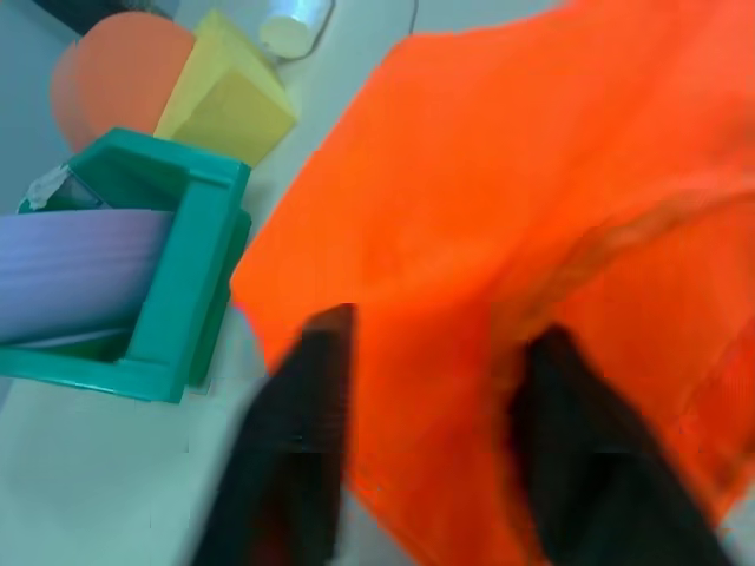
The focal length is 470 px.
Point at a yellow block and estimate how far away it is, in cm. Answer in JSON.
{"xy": [229, 106], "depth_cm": 27.7}
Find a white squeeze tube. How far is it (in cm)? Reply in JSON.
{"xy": [291, 24], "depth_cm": 29.8}
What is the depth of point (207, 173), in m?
0.238
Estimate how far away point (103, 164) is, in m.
0.254
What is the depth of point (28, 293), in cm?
22.1
